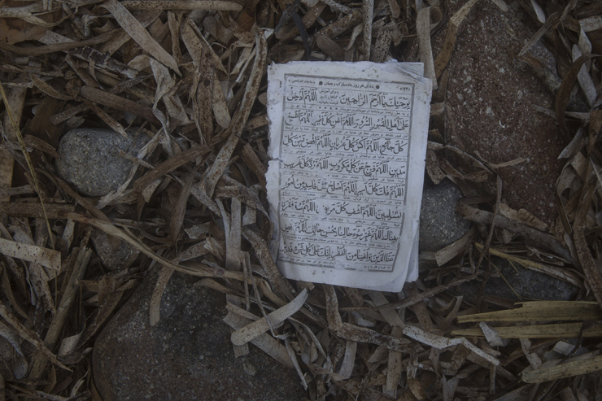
[request] Give me the width of the smooth round pebble seen at (96, 159), please.
[reply] Around 49 millimeters across.
[request] What's the grasp width for the white paper page seen at (347, 171)?
[reply] Best guess: 86 millimeters.
[request] If I'm looking through this camera, how far away is the reddish brown rock seen at (503, 103)?
[reply] Maybe 322 millimeters.
[request] How much length does the white paper page seen at (347, 171) have?
[reply] Around 121 millimeters long.
